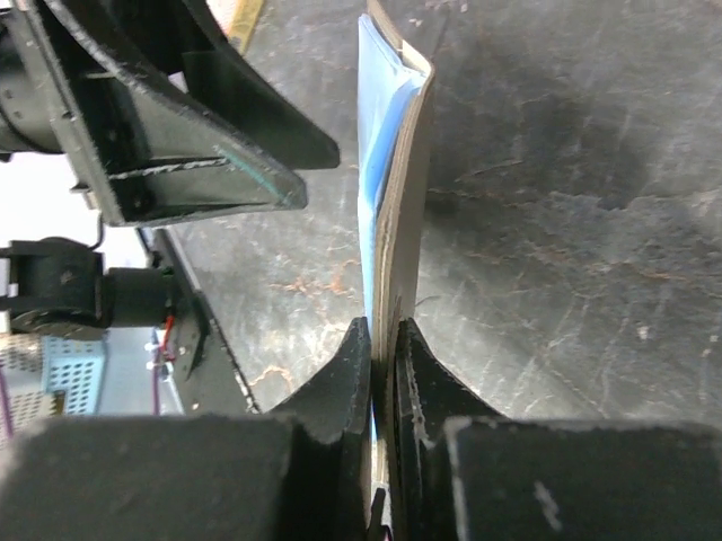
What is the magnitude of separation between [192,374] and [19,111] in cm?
31.9

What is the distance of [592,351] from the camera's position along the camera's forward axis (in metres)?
0.167

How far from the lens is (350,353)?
11.1 cm

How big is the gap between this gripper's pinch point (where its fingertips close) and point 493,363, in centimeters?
7.5

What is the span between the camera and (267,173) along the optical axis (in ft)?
0.671

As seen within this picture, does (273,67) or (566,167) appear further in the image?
(273,67)

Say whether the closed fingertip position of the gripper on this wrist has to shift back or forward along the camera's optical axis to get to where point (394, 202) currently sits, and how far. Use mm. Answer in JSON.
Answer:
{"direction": "back", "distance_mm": 36}

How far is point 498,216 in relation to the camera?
0.204m

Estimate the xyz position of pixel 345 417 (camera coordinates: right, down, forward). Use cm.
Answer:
(-0.2, 2.3, 7.6)

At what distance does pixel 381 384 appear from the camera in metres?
0.098

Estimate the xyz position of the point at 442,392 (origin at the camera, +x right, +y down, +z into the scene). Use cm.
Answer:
(1.5, 2.2, 8.8)

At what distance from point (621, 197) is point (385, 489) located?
125 mm

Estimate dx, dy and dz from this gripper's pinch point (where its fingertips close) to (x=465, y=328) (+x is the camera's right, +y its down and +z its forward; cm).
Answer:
(3.9, 0.9, 6.7)

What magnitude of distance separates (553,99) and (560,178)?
0.103 feet

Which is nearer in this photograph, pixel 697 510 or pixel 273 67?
pixel 697 510

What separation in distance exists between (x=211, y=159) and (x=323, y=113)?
13.2cm

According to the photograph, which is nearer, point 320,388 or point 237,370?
point 320,388

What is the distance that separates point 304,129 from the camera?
248 mm

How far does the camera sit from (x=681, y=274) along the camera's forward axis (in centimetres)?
14.5

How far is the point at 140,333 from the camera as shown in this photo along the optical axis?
659 mm

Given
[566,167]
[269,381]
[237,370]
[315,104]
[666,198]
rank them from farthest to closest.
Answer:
[237,370], [269,381], [315,104], [566,167], [666,198]

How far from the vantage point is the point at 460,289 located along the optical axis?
218mm

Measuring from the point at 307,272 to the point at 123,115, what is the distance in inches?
5.99

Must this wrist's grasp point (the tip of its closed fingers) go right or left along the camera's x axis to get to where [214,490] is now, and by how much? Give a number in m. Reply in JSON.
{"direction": "left", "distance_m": 0.017}

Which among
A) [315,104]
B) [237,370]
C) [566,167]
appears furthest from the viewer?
[237,370]

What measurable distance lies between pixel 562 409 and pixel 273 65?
0.327m

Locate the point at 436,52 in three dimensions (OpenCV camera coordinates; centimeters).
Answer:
(3.7, -10.8, 23.8)
